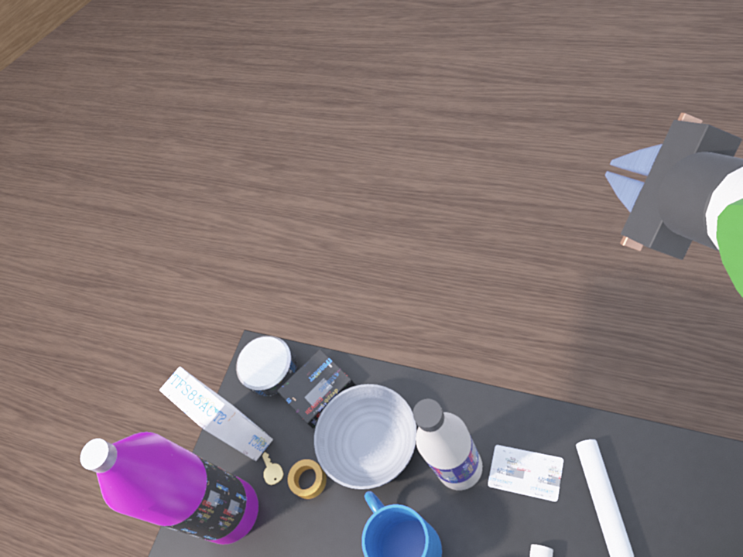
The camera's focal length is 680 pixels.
Query: From this vantage point, how far off is the box located at (215, 414)? Report lengths in centimetres. Roughly is fine.
Result: Around 83 centimeters.
Query: When you look at this photo, can you tell me which of the two, the mug located at (398, 532) or the bottle located at (172, 487), is positioned farther away from the camera that took it?
Result: The mug.
Query: How far into the scene is the spot at (496, 459), counting from the camera? Report lengths in centimetres. Roughly is fine.
Result: Around 88 centimeters.
Query: So is the spot at (37, 194) further from the camera than 110 centimeters, would you say? (yes/no)
Result: Yes.
Query: Work out how far the spot at (149, 451) is from the camera's viewpoint. Report lengths in centimetres. Roughly is fine.
Result: Around 72 centimeters.
Query: How far away does the spot at (606, 130) sit from the point where this was shot? Report lengths in centimetres. Roughly is fine.
Result: Around 218 centimeters.
Query: depth of the spot at (544, 401)
Report lengths in centimetres. Roughly is fine.
Result: Around 90 centimeters.
Query: As seen in the photo, which lies farther from the camera: the spot at (295, 15) or the spot at (397, 351)?
Result: The spot at (295, 15).
